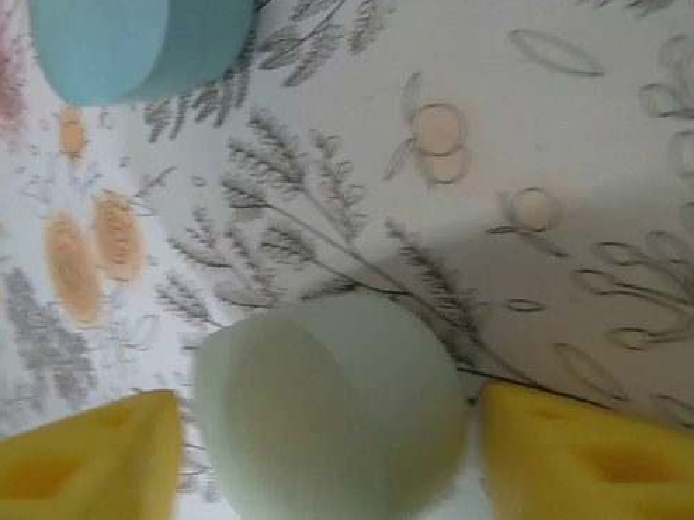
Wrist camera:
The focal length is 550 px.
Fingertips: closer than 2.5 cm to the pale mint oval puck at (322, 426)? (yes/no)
Yes

